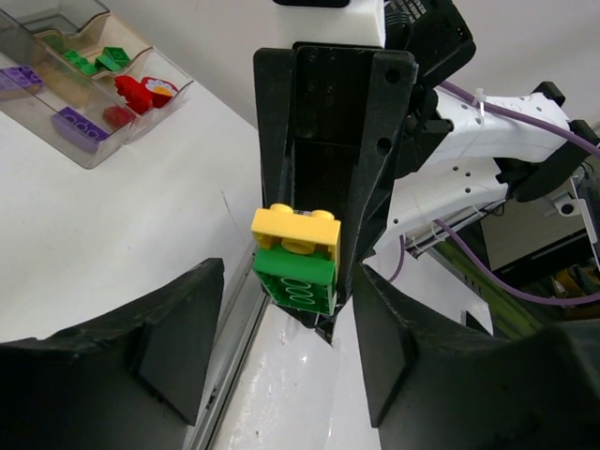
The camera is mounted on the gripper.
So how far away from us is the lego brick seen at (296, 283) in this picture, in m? 0.148 metres
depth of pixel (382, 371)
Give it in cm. 9.1 centimetres
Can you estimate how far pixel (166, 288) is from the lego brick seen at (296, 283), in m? 0.055 metres
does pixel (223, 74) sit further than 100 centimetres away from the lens No
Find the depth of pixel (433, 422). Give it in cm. 6.3 centimetres
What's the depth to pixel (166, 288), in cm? 10.8 centimetres
